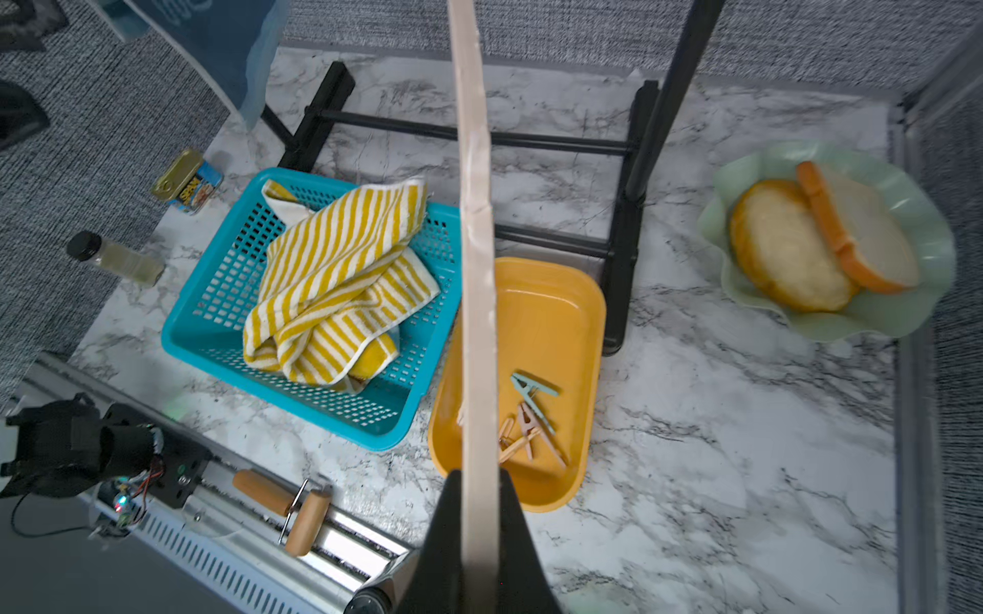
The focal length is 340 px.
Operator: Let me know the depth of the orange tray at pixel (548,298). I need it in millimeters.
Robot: 458 millimeters.
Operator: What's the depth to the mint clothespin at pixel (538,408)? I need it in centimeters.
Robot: 40.9 centimeters.
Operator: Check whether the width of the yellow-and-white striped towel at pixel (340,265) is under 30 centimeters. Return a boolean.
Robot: True
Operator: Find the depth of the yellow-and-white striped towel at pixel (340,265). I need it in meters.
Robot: 0.395 meters.
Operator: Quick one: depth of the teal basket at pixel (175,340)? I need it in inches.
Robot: 16.8 inches.
